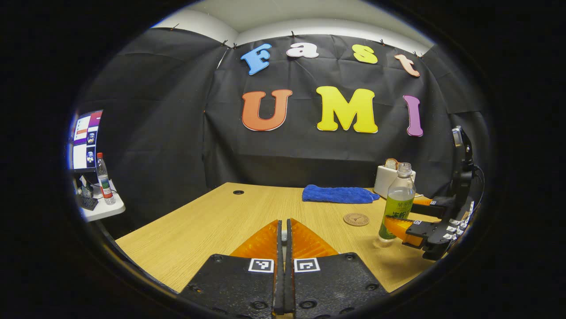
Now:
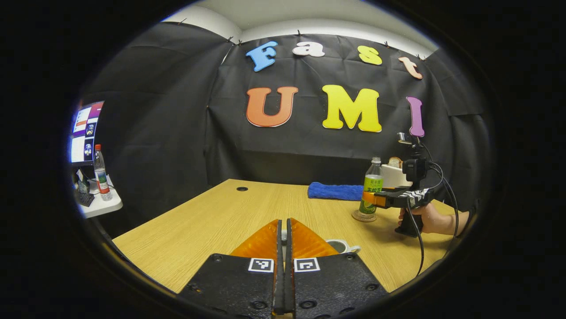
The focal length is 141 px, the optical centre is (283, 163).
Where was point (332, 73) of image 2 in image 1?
[326, 74]
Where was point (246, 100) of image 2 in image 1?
[241, 104]
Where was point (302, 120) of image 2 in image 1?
[296, 123]
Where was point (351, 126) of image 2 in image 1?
[346, 127]
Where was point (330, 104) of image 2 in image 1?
[325, 106]
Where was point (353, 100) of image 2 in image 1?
[347, 101]
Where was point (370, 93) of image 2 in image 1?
[366, 93]
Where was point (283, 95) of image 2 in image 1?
[277, 99]
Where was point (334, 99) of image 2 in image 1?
[328, 100]
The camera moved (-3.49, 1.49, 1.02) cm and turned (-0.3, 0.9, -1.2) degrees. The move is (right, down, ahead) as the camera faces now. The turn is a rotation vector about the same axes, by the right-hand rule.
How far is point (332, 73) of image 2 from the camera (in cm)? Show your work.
Match in image 1: (326, 74)
Lens distortion: too large to triangulate
Estimated depth ~ 66.2 cm
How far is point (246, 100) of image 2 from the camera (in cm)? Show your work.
Match in image 1: (241, 104)
Lens distortion: too large to triangulate
Estimated depth ~ 79.9 cm
